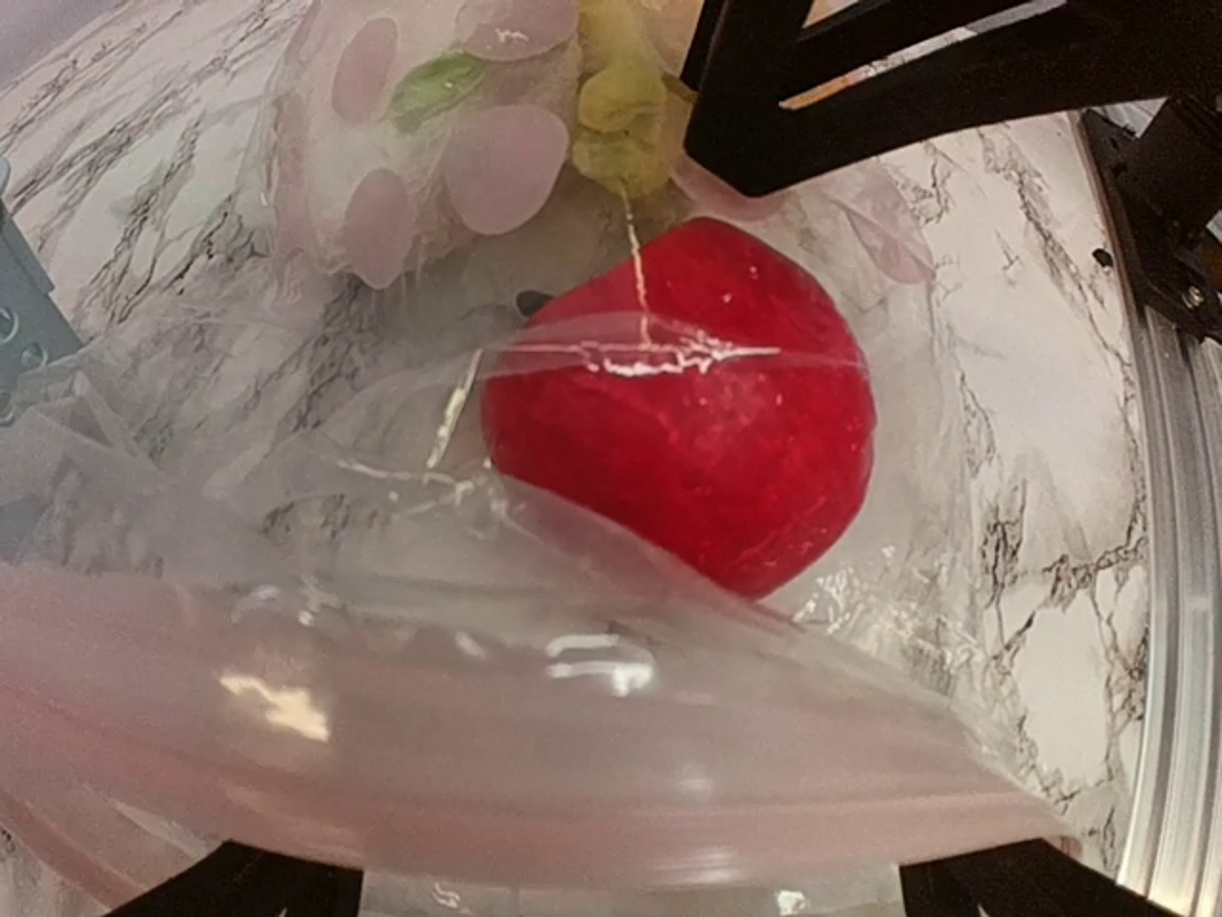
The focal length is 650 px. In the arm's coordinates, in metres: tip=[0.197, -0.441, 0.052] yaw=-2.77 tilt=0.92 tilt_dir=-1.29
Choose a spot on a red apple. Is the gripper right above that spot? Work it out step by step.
Red apple: pixel (711, 419)
Going straight down, the gripper lands at: (611, 803)
Gap right in the image ≈ 0.011 m
Gap up in the image ≈ 0.056 m
Image right, in the arm's axes = (cos(yaw), sin(yaw)) = (cos(-2.77), sin(-2.77)) = (-0.932, -0.363)
Image up, in the arm's axes = (-sin(yaw), cos(yaw)) = (0.363, -0.932)
Move = gap right * image right + gap up * image up = 0.011 * (-0.932, -0.363) + 0.056 * (0.363, -0.932) = (0.010, -0.056) m
Target = tip + move = (0.197, -0.441) + (0.010, -0.056) = (0.207, -0.497) m
Distance to move = sqrt(0.010^2 + (-0.056)^2) = 0.057 m
Lined up (within 0.02 m)? 0.057 >= 0.02, so no
